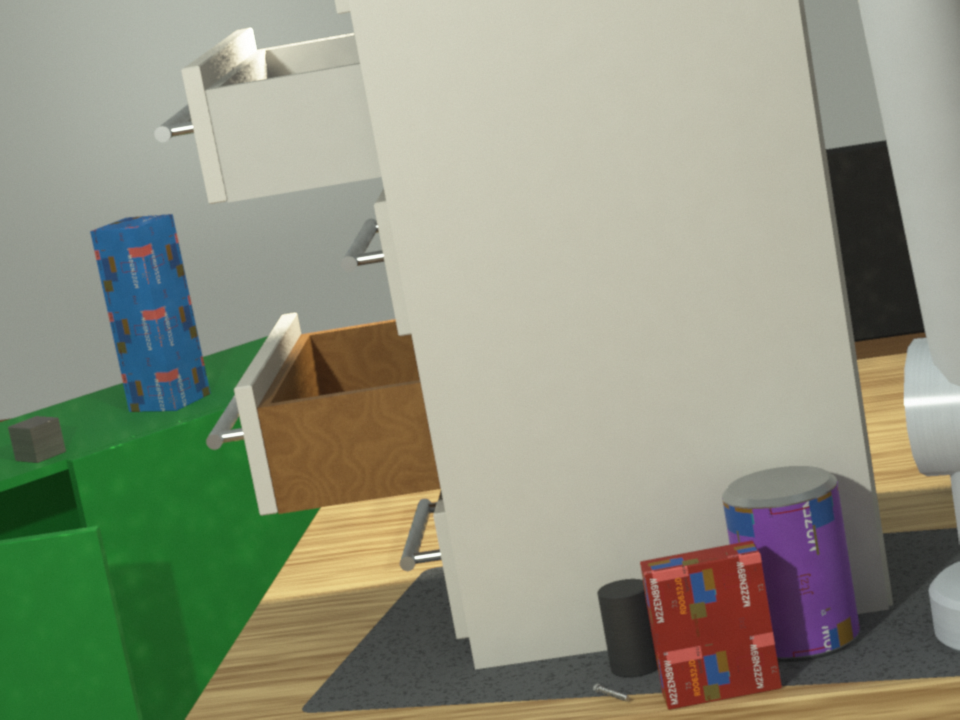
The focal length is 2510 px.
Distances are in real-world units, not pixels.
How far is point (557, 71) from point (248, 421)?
1.039ft

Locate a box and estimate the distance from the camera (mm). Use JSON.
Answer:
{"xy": [711, 624], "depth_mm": 1545}

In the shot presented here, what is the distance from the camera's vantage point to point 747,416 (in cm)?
163.4

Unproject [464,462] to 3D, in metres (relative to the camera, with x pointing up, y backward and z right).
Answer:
(-0.068, -1.654, -0.010)

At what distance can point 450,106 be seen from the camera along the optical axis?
62.91 inches

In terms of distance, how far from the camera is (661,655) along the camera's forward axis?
1548 mm

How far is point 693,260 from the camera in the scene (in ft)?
5.286

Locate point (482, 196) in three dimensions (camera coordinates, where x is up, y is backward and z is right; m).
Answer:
(0.105, -1.610, 0.002)

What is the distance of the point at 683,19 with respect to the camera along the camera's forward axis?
157.4 cm

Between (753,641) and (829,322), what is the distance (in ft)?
0.710

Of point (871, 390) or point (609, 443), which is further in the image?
point (871, 390)

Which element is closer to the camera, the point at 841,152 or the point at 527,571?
the point at 527,571

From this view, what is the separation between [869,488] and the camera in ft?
5.380

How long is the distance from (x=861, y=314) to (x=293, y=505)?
5.943 feet

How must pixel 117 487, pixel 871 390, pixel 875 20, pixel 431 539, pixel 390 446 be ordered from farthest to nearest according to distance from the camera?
1. pixel 117 487
2. pixel 871 390
3. pixel 431 539
4. pixel 390 446
5. pixel 875 20

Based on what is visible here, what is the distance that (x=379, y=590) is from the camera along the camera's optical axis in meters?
1.893

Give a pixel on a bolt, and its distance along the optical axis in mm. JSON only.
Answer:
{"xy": [609, 692], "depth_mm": 1592}

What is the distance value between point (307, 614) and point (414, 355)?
0.685 feet

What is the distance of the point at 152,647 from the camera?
9.085ft
